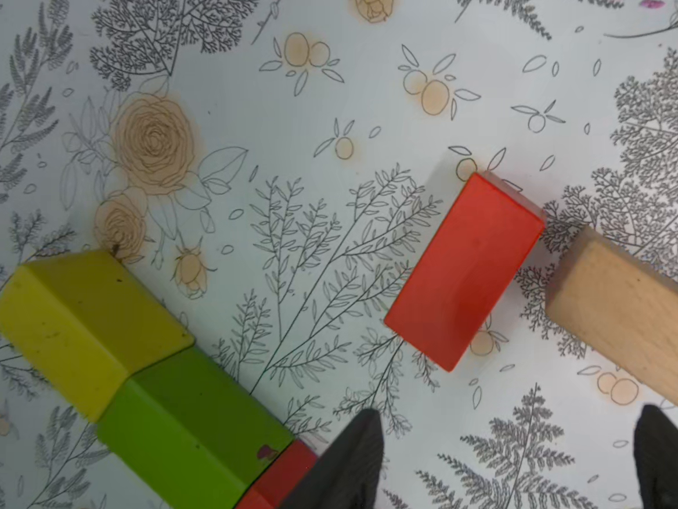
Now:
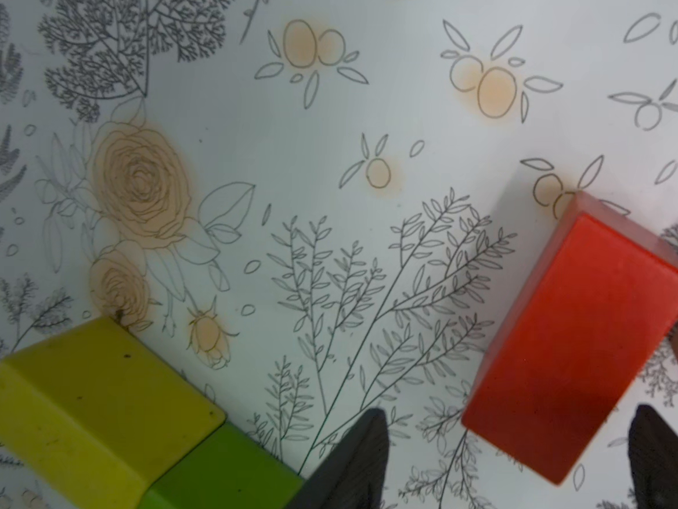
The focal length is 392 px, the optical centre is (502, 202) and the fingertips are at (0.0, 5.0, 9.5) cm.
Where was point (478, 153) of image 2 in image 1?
[418, 139]
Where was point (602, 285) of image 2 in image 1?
[484, 224]
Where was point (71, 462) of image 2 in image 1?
[65, 352]
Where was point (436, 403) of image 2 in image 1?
[371, 333]
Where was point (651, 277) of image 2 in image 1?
[516, 219]
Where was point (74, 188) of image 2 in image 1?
[96, 141]
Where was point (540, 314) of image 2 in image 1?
[442, 244]
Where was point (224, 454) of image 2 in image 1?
[191, 368]
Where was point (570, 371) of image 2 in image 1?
[459, 285]
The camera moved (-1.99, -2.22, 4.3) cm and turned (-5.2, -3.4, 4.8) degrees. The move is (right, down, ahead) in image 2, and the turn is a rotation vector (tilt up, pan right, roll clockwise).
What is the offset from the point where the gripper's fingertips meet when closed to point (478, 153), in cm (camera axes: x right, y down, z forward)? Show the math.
Same point in image 1: (418, 139)
Lens distortion: small
With the camera's turn undone = (418, 139) rotated by (5.2, 3.4, -4.8) degrees = (434, 109)
Parallax in x = 434 - 478 = -44 px
Pixels from centre = 434 - 502 = -68 px
Depth = (focal length * move right - pixels from centre * move ahead) / parallax = (392 * (-1.99) - (-68) * 4.3) / (-44) = (-780.08 - (-292.4)) / (-44) = -487.68 / (-44) = 11.1 cm
Right of the camera = (x - centre x) * depth / focal length = (478 - 502) * 11.1 / 392 = -0.7 cm
Down from the camera = (y - centre y) * depth / focal length = (153 - 202) * 11.1 / 392 = -1.4 cm
From the fingertips = (right, down, depth) - fingertips = (-0.7, -1.4, 11.1) - (0.0, 5.0, 9.5) = (-0.7, -6.4, 1.6) cm
Between the fingers? no
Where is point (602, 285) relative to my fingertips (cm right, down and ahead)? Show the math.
Same point in image 1: (484, 224)
Lens distortion: small
With the camera's turn undone = (484, 224) rotated by (5.2, 3.4, -4.8) degrees = (508, 189)
Parallax in y = 189 - 285 = -96 px
Pixels from centre = 189 - 202 = -13 px
Depth = (focal length * move down - pixels from centre * move ahead) / parallax = (392 * (-2.22) - (-13) * 4.3) / (-96) = (-870.24 - (-55.9)) / (-96) = -814.34 / (-96) = 8.5 cm
Right of the camera = (x - centre x) * depth / focal length = (602 - 502) * 8.5 / 392 = 2.2 cm
Down from the camera = (y - centre y) * depth / focal length = (285 - 202) * 8.5 / 392 = 1.8 cm
From the fingertips = (right, down, depth) - fingertips = (2.2, 1.8, 8.5) - (0.0, 5.0, 9.5) = (2.2, -3.2, -1.0) cm
Between the fingers? no
